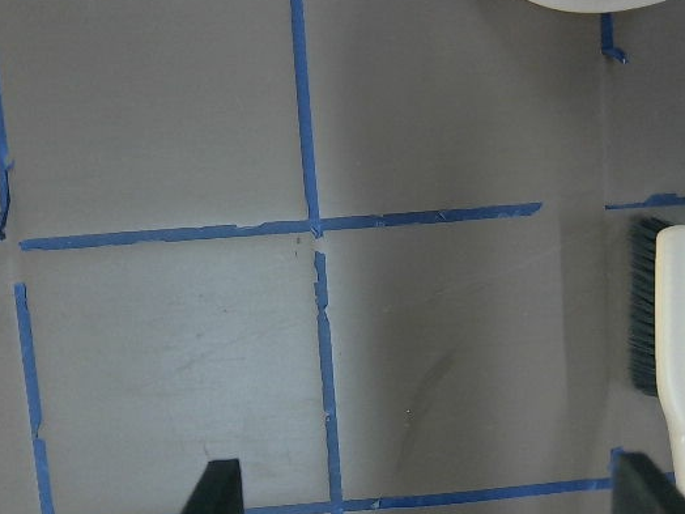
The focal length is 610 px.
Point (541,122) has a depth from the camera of 19in.
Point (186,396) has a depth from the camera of 20in.
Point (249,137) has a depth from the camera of 19in.
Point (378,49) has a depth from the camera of 19in.
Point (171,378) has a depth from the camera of 20in.
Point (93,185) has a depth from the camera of 19in.
